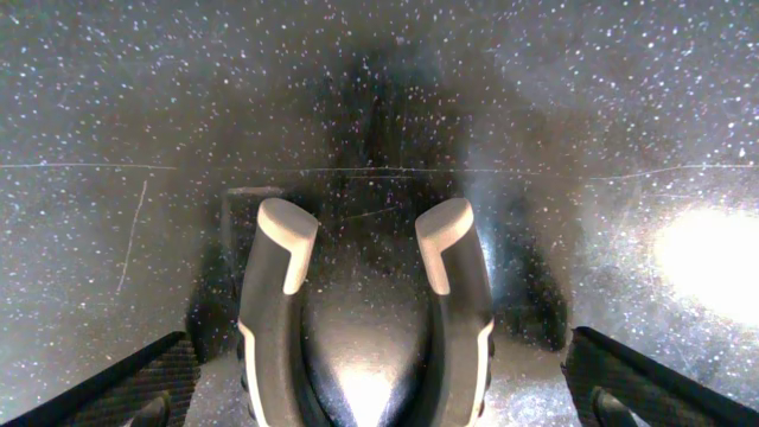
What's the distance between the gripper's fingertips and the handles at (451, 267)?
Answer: I'd put it at 3.6 cm.
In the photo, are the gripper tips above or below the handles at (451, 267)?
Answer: In the photo, the gripper tips are below the handles at (451, 267).
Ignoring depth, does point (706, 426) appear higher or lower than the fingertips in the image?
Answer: In the image, point (706, 426) appears lower than the fingertips.
